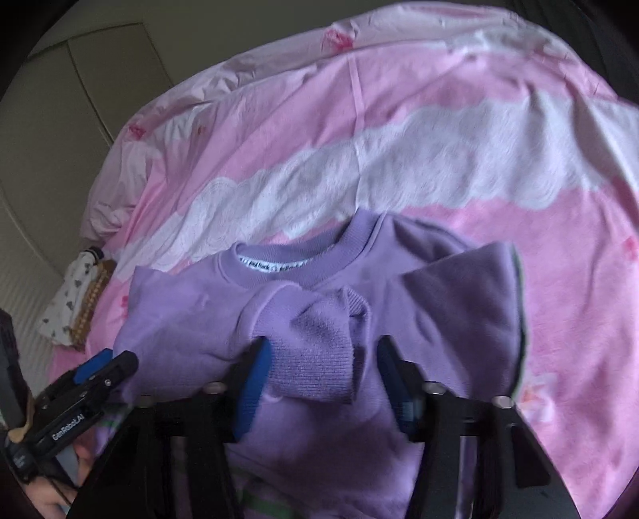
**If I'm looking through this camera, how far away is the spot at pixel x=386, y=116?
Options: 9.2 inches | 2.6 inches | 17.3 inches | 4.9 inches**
9.2 inches

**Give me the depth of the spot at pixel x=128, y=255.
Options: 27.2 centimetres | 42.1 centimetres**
42.1 centimetres

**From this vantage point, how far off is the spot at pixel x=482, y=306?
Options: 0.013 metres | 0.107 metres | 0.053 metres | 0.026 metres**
0.107 metres

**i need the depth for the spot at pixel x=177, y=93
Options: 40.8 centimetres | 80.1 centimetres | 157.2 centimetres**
40.8 centimetres

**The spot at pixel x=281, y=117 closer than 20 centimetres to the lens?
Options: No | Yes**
No

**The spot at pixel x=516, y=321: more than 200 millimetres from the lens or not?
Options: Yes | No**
No

